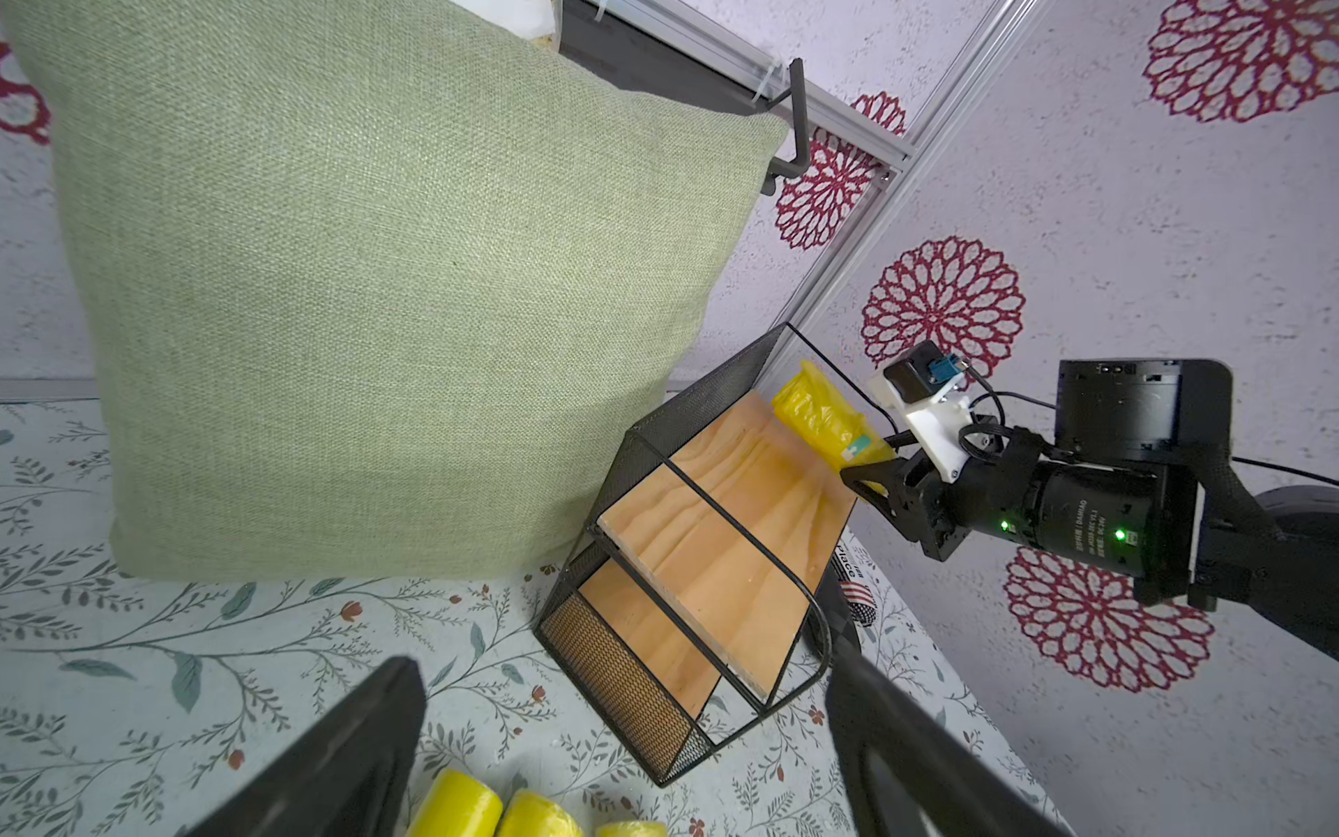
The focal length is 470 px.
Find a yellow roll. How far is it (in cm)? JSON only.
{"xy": [462, 809], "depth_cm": 29.5}
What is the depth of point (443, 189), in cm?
22.2
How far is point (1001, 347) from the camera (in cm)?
61.3
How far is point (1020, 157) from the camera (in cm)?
58.3
